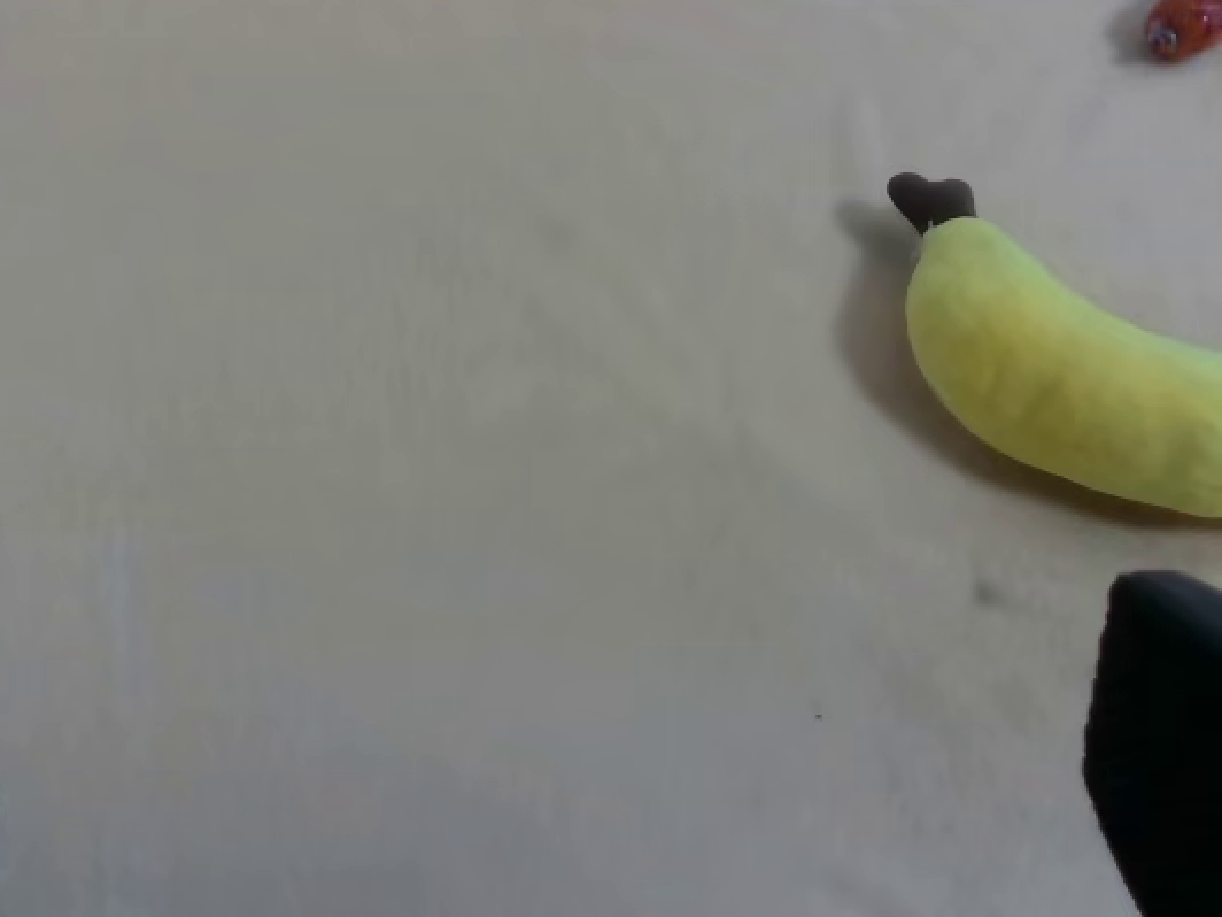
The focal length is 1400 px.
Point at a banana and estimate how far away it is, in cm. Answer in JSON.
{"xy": [1062, 366], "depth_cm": 39.3}
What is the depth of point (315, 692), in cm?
37.3
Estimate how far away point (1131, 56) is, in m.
0.53
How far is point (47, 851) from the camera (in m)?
0.35
